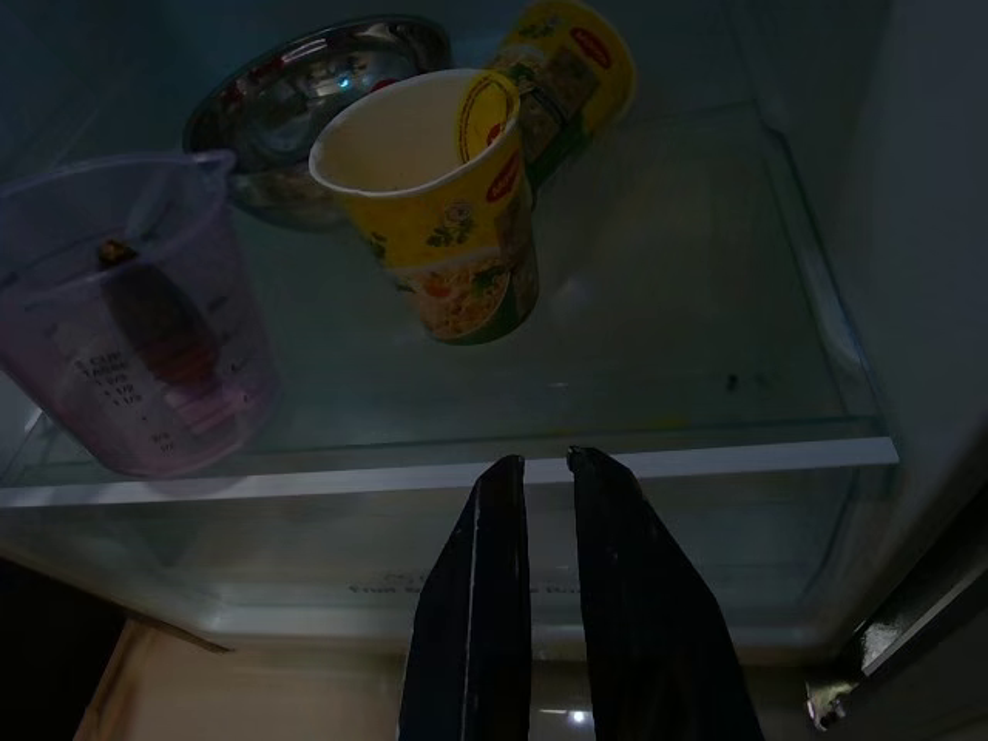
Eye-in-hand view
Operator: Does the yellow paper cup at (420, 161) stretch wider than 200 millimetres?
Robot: nope
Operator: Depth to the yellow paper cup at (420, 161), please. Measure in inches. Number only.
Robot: 11.5
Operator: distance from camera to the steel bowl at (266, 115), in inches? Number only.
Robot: 16.0
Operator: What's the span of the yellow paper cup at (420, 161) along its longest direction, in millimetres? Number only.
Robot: 122
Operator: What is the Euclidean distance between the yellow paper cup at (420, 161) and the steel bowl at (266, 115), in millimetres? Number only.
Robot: 176
